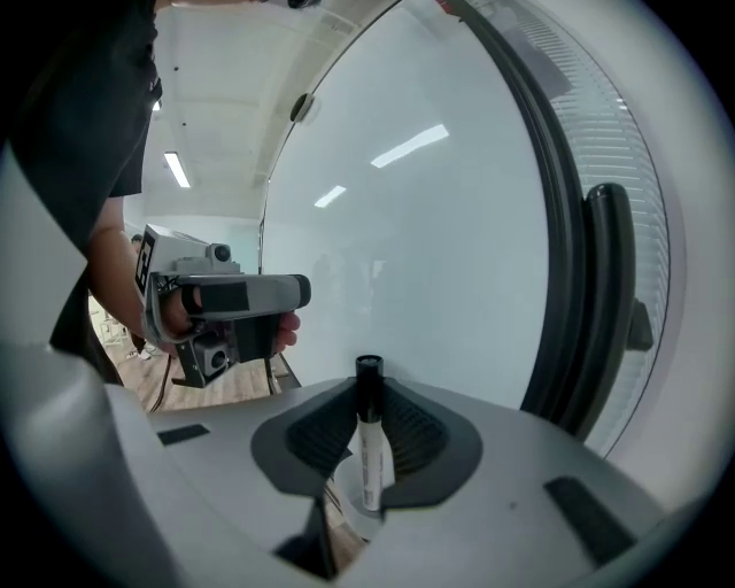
1. Order the surface at (x=476, y=280) and the surface at (x=371, y=219) by distance to the camera: which is closest?
the surface at (x=476, y=280)
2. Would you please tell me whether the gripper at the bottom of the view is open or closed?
Closed around an object
3. From the camera's point of view, is the whiteboard marker at (x=368, y=442) more than 6 cm away?
yes
4. Tell me how far into the scene the surface at (x=299, y=211) sits, measured from the camera. A rough figure will do.
approx. 37 cm
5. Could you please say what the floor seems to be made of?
The floor seems to be made of wood or wood-look planks.
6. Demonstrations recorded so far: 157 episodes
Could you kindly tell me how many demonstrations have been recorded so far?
So far, 157 episodes have been recorded.
7. Which is the more faraway one, the surface at (x=300, y=355) or the surface at (x=466, y=182)?
the surface at (x=300, y=355)
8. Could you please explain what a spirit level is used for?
A spirit level is used to check whether a surface is perfectly horizontal or vertical.
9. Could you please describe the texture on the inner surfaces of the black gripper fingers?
The inner surfaces have a fine, ridged or dotted texture.
